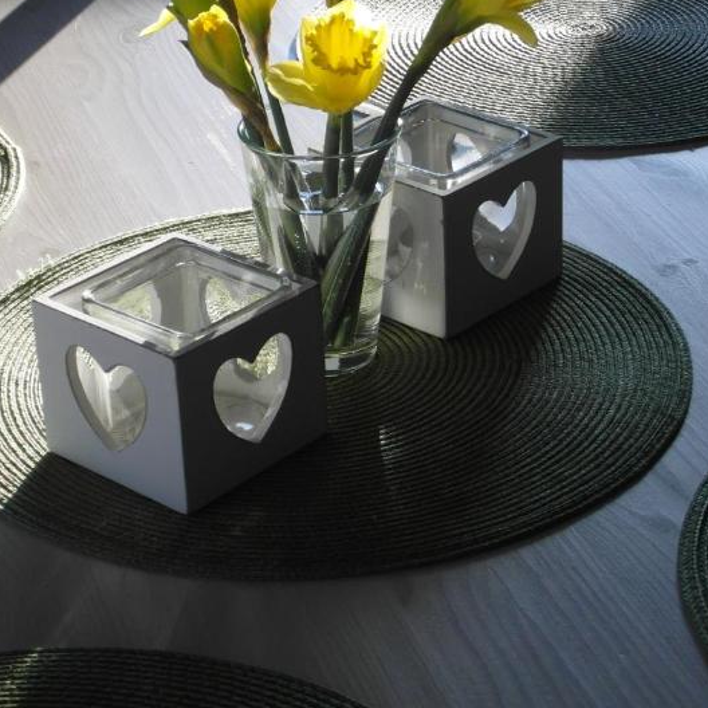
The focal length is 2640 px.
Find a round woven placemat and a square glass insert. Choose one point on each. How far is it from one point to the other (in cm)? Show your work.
Round woven placemat: at (380, 441), depth ≈ 127.9 cm
Square glass insert: at (174, 294), depth ≈ 129.8 cm
Offset in the image plane ≈ 12.3 cm
Depth offset = 129.8 - 127.9 = 1.9 cm
Distance = √(offset in the image plane² + depth offset²) = √(12.3² + 1.9²) = 12.4 cm
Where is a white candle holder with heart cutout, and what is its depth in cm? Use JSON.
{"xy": [181, 370], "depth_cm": 119.5}
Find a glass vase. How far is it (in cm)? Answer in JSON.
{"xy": [329, 235], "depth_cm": 129.5}
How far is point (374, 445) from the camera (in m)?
1.276
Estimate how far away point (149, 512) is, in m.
1.237
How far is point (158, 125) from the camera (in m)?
1.631
